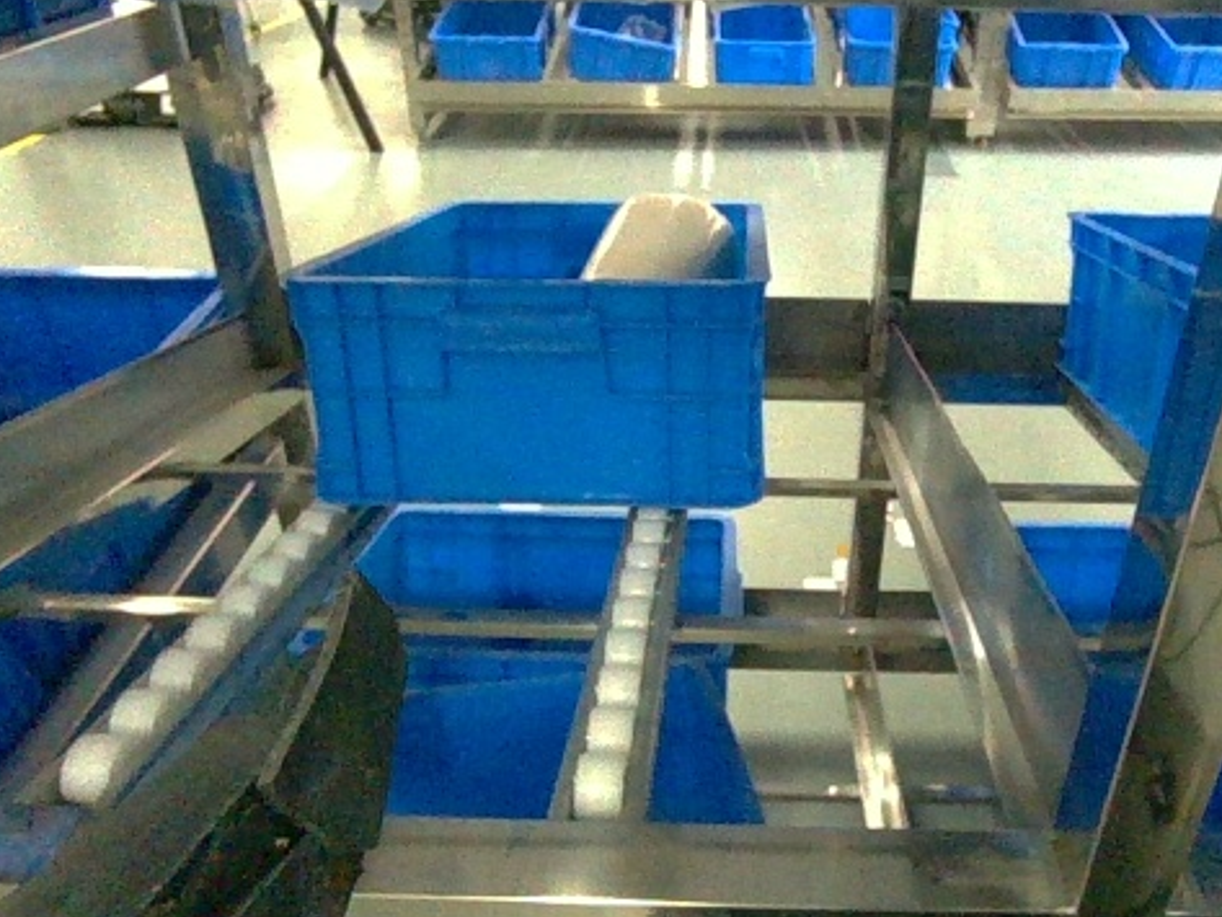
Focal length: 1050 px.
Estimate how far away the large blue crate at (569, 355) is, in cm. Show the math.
Real size ≈ 30.7 cm
Edges: (308, 355), (763, 355)
Size in pixels = 763 - 308 = 455 px
Depth = focal length · real size / size in pixels = 1050 · 30.7 / 455 = 70.8 cm
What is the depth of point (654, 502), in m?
0.74
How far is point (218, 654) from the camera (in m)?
0.57
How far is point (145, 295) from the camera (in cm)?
119.5
